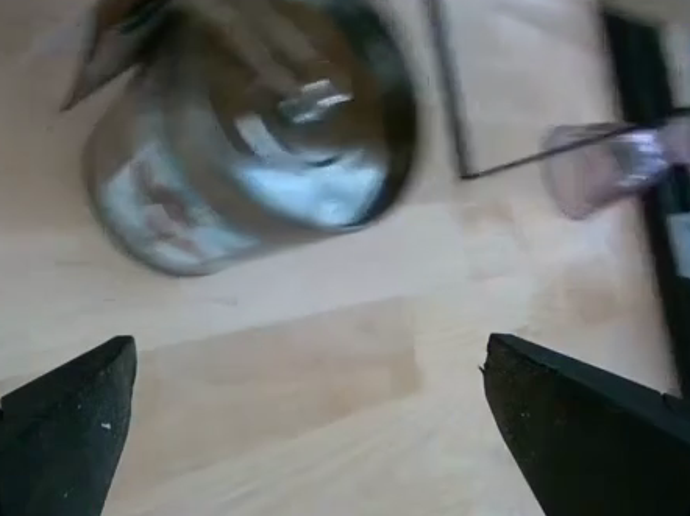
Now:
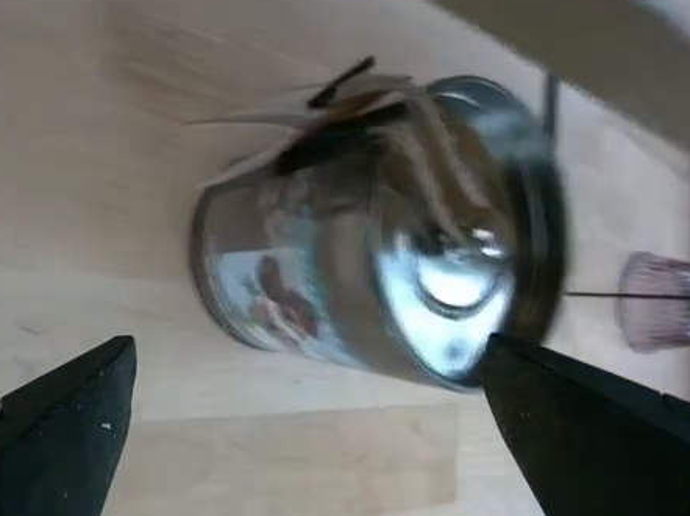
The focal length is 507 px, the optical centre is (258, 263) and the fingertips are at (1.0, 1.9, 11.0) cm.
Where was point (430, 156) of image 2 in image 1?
[245, 17]
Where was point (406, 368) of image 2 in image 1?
[295, 230]
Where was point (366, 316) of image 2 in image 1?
[226, 180]
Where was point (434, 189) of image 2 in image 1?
[259, 51]
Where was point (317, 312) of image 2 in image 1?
[186, 196]
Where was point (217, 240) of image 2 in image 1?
[101, 172]
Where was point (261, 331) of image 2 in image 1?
[163, 245]
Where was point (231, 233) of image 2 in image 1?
[107, 157]
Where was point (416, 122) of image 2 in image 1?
out of view
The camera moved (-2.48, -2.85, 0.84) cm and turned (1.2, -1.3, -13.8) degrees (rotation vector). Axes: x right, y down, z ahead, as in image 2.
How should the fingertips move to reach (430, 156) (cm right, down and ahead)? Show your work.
Same point in image 1: (245, 17)
Lens distortion: small
With the camera's turn undone = (245, 17) rotated by (-1.2, 1.3, 13.8) degrees = (314, 35)
Disparity in y = 35 − 156 = -121 px
Pixels from centre = 35 − 263 = -228 px
Depth = (focal length × move down − pixels from centre × move ahead) ÷ disparity = (507 × (-2.85) − (-228) × 0.84) ÷ (-121) = (-1444.95 − (-191.52)) ÷ (-121) = -1253.43 ÷ (-121) = 10.4 cm
Right of the camera = (x − centre x) × depth ÷ focal length = (430 − 258) × 10.4 ÷ 507 = 3.5 cm
Down from the camera = (y − centre y) × depth ÷ focal length = (156 − 263) × 10.4 ÷ 507 = -2.2 cm
Offset = (right, down, depth) − fingertips = (3.5, -2.2, 10.4) − (1.0, 1.9, 11.0) = (2.5, -4.1, -0.6) cm
Between the fingers? no
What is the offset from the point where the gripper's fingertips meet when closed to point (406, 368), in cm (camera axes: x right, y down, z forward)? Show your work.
Same point in image 1: (295, 230)
Lens distortion: small
With the camera's turn undone = (295, 230) rotated by (-1.2, 1.3, 13.8) degrees = (312, 252)
Disparity in y = 252 − 368 = -116 px
Pixels from centre = 252 − 263 = -11 px
Depth = (focal length × move down − pixels from centre × move ahead) ÷ disparity = (507 × (-2.85) − (-11) × 0.84) ÷ (-116) = (-1444.95 − (-9.24)) ÷ (-116) = -1435.71 ÷ (-116) = 12.4 cm
Right of the camera = (x − centre x) × depth ÷ focal length = (406 − 258) × 12.4 ÷ 507 = 3.6 cm
Down from the camera = (y − centre y) × depth ÷ focal length = (368 − 263) × 12.4 ÷ 507 = 2.6 cm
Offset = (right, down, depth) − fingertips = (3.6, 2.6, 12.4) − (1.0, 1.9, 11.0) = (2.6, 0.7, 1.4) cm
Between the fingers? maybe
